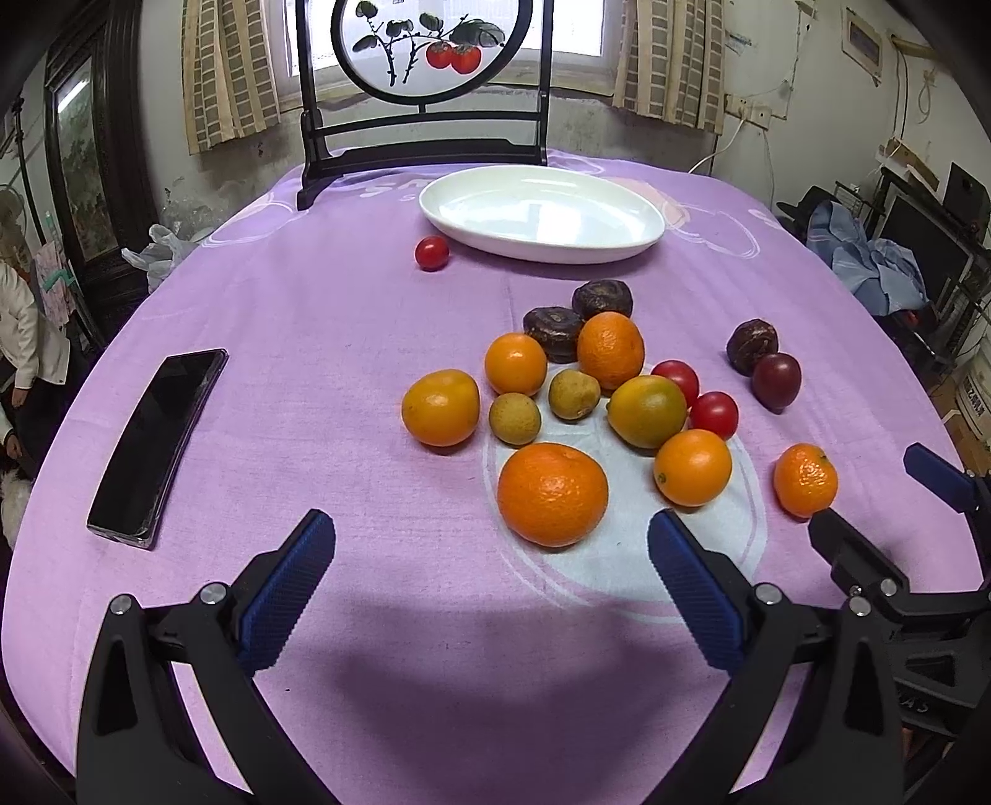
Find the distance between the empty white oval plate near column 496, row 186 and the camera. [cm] 41.9 centimeters
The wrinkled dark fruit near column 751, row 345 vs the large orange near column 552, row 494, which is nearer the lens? the large orange
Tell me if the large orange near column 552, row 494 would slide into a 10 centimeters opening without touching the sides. yes
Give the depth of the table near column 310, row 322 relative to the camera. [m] 0.258 meters
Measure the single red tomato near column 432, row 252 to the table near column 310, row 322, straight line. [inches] 4.5 inches
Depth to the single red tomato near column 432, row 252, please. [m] 0.296 meters
